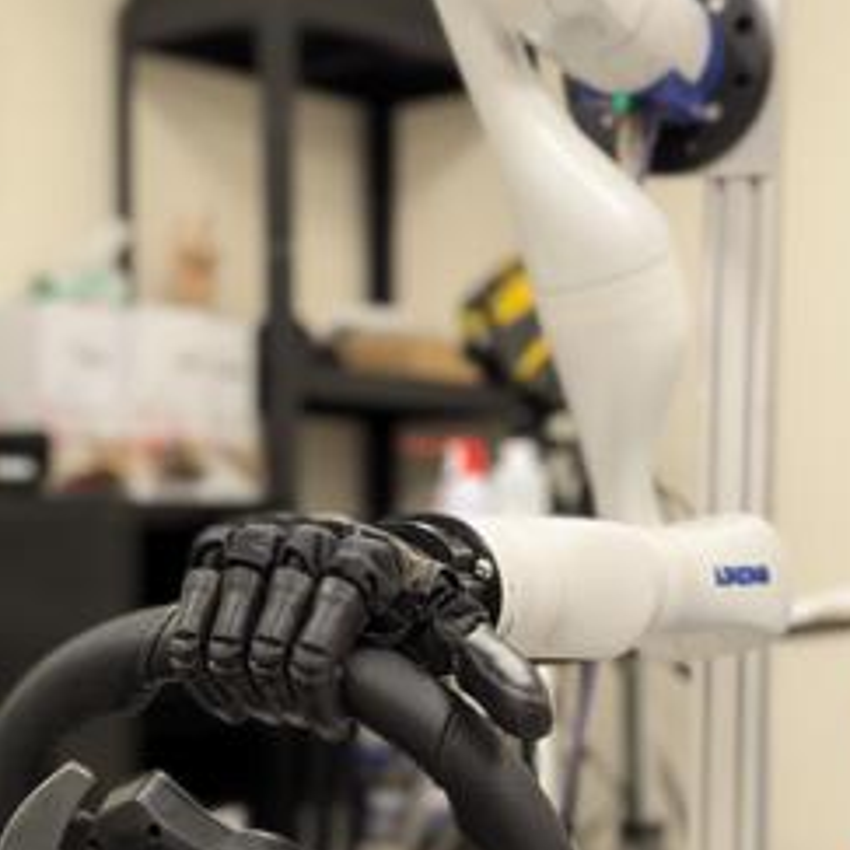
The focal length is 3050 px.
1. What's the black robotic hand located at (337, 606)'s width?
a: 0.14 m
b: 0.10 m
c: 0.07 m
b
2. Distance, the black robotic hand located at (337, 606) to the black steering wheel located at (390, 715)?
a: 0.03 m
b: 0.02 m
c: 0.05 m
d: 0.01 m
c
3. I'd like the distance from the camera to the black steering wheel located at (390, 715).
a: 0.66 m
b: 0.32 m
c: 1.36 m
c
